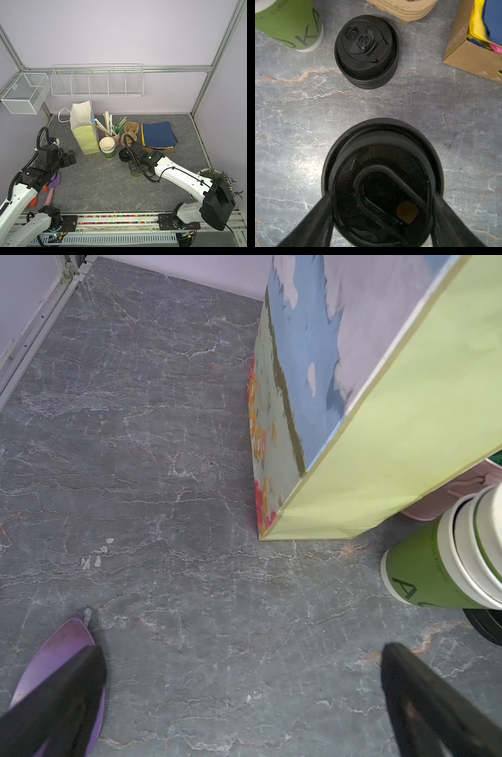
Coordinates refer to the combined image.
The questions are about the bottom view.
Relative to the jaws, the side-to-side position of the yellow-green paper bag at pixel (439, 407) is 97 millimeters to the right.
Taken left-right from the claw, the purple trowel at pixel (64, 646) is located 141 millimeters to the left.
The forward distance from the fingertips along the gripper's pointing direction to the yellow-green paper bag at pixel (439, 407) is 75 millimeters.
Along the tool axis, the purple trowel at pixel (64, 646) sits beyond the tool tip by 100 millimeters.
